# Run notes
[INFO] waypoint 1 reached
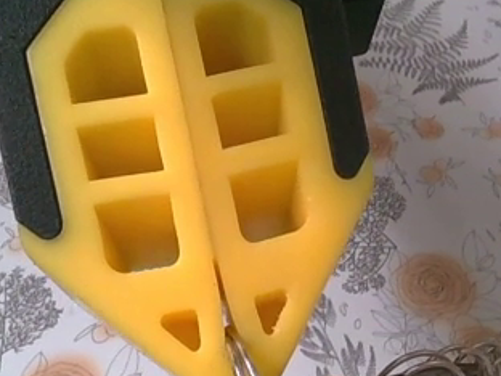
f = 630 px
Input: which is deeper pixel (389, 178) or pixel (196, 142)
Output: Pixel (389, 178)
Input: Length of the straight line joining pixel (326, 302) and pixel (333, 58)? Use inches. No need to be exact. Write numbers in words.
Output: Ten inches
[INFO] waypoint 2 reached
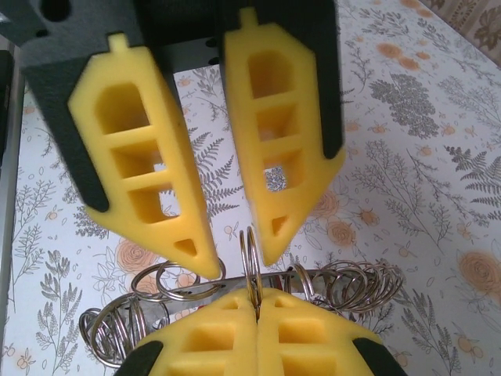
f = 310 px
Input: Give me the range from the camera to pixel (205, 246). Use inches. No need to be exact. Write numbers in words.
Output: Three inches
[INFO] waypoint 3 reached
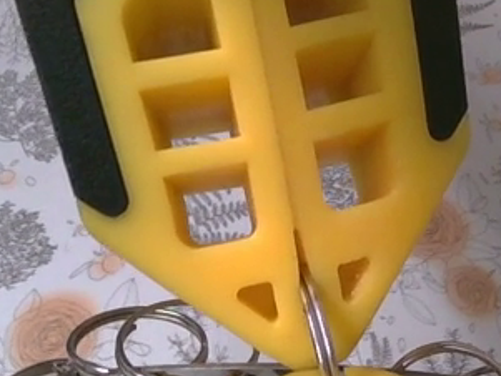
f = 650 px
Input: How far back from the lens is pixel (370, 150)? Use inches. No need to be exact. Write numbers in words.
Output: Four inches
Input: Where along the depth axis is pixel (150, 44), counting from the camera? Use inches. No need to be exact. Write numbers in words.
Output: Three inches
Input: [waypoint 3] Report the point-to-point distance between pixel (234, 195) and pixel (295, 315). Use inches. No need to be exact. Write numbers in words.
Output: Eleven inches
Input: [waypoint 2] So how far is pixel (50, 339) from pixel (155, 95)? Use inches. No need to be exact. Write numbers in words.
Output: Eleven inches
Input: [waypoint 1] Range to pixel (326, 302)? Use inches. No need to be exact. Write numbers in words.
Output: Thirteen inches
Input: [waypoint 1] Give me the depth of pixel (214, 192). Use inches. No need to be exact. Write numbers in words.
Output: Four inches
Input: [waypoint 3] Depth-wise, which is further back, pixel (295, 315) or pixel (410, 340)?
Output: Pixel (410, 340)
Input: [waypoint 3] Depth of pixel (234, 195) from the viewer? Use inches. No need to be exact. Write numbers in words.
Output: Fourteen inches
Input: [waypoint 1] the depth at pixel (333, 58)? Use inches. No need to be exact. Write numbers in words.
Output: Four inches
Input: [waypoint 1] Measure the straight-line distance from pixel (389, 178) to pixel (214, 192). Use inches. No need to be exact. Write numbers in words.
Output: Twelve inches
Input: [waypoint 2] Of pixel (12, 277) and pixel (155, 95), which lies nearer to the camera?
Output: Pixel (155, 95)
